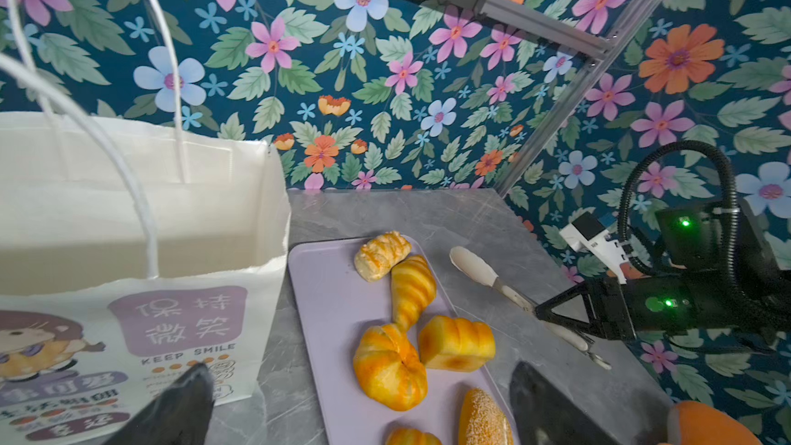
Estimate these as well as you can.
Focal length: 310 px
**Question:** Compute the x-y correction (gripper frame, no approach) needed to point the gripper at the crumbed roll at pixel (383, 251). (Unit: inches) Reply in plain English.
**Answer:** To center the crumbed roll at pixel (383, 251) on the tool axis, the gripper moves 1.5 in to the right and 8.7 in down.

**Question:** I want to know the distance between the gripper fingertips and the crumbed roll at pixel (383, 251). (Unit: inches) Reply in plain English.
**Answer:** About 17.4 in from the crumbed roll at pixel (383, 251).

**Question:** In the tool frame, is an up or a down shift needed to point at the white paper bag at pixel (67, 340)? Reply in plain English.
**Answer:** In the tool frame, the vertical direction toward the white paper bag at pixel (67, 340) is down.

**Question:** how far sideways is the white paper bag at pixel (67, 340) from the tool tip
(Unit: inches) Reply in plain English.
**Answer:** Maybe 6.9 in to the left.

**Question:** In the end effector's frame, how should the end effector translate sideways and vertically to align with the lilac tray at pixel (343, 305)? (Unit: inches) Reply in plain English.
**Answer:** To line the gripper up with the lilac tray at pixel (343, 305) in its own frame, it should move 1.1 in to the left and 10.5 in down.

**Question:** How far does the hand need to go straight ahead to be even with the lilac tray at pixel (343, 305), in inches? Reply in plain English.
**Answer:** That'd be 12.2 in.

